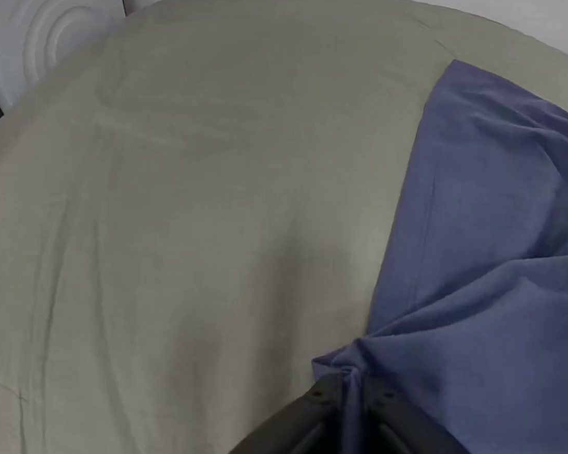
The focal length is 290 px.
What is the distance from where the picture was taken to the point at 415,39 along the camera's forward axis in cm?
35.9

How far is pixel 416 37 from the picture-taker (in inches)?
14.45

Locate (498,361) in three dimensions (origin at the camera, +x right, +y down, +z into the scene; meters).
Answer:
(0.111, 0.071, 0.115)

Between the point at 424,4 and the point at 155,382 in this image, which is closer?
the point at 155,382

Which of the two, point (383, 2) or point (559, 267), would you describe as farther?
point (383, 2)

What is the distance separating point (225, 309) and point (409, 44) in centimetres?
41.1

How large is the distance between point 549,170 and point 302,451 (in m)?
0.257

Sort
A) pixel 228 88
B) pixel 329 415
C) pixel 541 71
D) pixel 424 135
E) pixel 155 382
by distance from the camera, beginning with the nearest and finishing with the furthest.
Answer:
pixel 329 415 → pixel 155 382 → pixel 424 135 → pixel 228 88 → pixel 541 71

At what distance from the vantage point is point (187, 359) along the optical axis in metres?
0.125

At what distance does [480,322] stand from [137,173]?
241mm

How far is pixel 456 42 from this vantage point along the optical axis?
0.373 m

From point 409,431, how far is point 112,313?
5.89 inches

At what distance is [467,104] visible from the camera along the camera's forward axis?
0.734 feet

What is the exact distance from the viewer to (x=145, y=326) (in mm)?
135

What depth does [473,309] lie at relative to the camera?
12.9cm

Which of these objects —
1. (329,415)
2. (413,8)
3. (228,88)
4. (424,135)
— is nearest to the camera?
(329,415)

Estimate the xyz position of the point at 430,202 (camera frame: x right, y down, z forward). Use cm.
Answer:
(9.0, -1.7, 16.7)

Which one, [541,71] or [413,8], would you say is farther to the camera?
[413,8]

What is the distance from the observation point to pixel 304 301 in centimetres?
13.7

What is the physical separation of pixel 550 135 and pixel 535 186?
0.072 metres

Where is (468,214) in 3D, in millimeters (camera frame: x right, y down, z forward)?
(115, -10, 159)

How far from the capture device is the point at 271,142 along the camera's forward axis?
0.670ft

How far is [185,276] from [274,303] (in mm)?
50
